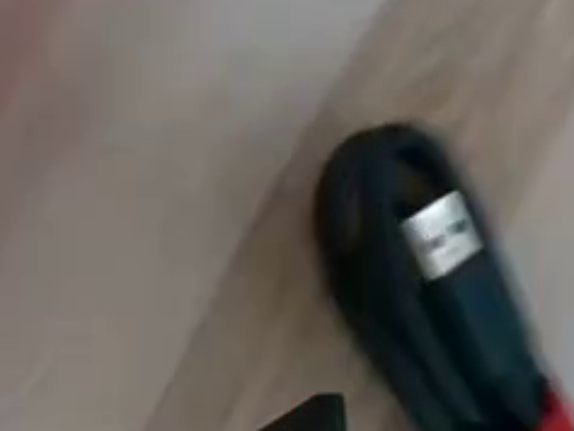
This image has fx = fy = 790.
Operator: Please tell me the depth of point (56, 378) as seen from the camera. No need to be exact. Say it as you would aloud.
Robot: One hundred forty-four millimetres.
Operator: Please tell me the depth of point (388, 139) as seen from the camera. No need to be exact. Say it as you would aloud.
Robot: One hundred forty millimetres.
Operator: Please tell me the depth of point (352, 88) as seen from the camera. No need to be exact. Say it as you would aloud.
Robot: One hundred fifty-one millimetres.
